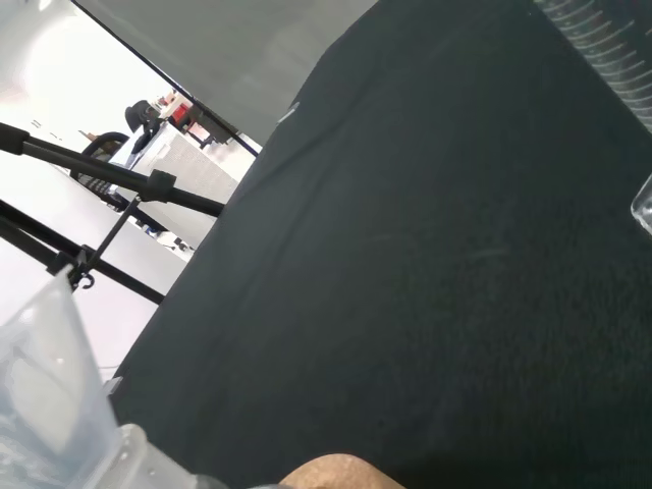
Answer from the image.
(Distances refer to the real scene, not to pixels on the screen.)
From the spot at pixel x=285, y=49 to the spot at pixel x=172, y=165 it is 0.88 m.
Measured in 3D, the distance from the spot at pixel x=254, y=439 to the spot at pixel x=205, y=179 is 2.53 m.
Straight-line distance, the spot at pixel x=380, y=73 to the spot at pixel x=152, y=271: 1.99 m.
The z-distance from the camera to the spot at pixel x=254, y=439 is 0.31 m.
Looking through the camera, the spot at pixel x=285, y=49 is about 2.05 m away.
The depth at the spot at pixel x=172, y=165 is 2.68 m.
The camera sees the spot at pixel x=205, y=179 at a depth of 2.76 m.
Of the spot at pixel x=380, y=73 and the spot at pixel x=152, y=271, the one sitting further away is the spot at pixel x=152, y=271.
